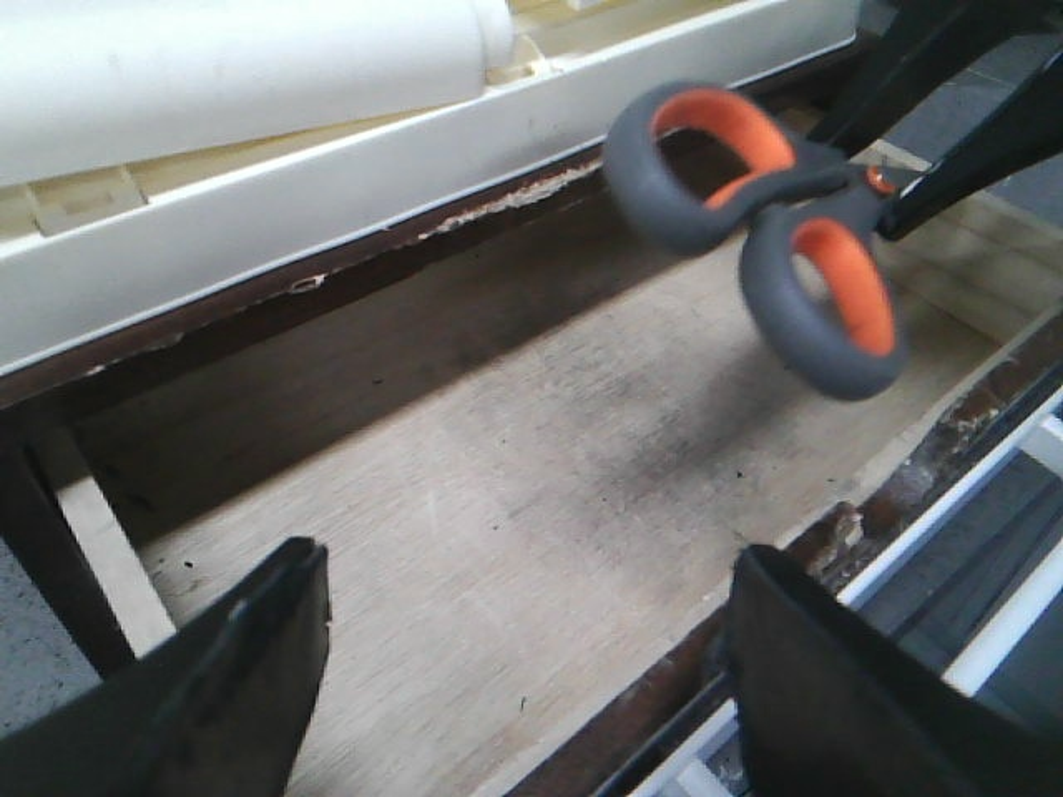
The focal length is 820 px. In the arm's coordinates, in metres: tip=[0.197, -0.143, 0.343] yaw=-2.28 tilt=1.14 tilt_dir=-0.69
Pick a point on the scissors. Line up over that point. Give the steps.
Scissors: at (809, 203)
Going straight down, the gripper lands at: (528, 733)
Offset right in the picture ≈ 0.069 m
Offset up in the picture ≈ 0.113 m
Picture right, in the arm's axes = (cos(yaw), sin(yaw)) = (cos(-2.28), sin(-2.28)) = (-0.651, -0.759)
Picture up, in the arm's axes = (-sin(yaw), cos(yaw)) = (0.759, -0.651)
Move = offset right · picture right + offset up · picture up = 0.069 · (-0.651, -0.759) + 0.113 · (0.759, -0.651) = (0.041, -0.126) m
Goal = tip + move = (0.197, -0.143) + (0.041, -0.126) = (0.238, -0.269) m
Distance to move = √(0.041² + (-0.126)²) = 0.133 m
Lined up already (within 0.02 m)? 0.133 ≥ 0.02, so no
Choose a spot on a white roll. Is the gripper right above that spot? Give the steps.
White roll: at (108, 82)
Going straight down, the gripper lands at: (528, 733)
Offset right in the picture ≈ -0.083 m
Offset up in the picture ≈ 0.094 m
Picture right, in the arm's axes = (cos(yaw), sin(yaw)) = (cos(-2.28), sin(-2.28)) = (-0.651, -0.759)
Picture up, in the arm's axes = (-sin(yaw), cos(yaw)) = (0.759, -0.651)
Move = offset right · picture right + offset up · picture up = -0.083 · (-0.651, -0.759) + 0.094 · (0.759, -0.651) = (0.125, 0.002) m
Goal = tip + move = (0.197, -0.143) + (0.125, 0.002) = (0.322, -0.141) m
Distance to move = √(0.125² + 0.002²) = 0.125 m
Lined up (within 0.02 m)? 0.125 ≥ 0.02, so no
